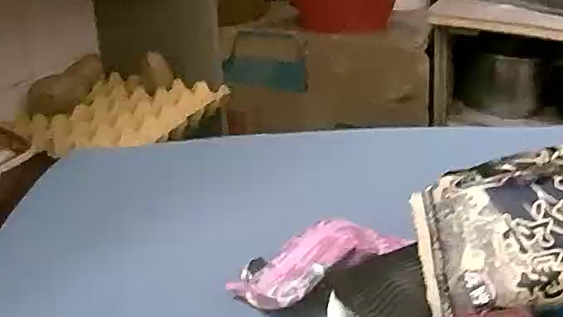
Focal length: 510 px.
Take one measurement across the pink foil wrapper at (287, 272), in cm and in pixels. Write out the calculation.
Physical size ≈ 9.5 cm
Opposite edges: (239, 297), (370, 230)
Apparent size = √((370 - 239)² + (297 - 230)²) = 147 px
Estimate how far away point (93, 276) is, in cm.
35.0
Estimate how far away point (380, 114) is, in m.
0.763
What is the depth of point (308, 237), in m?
0.326
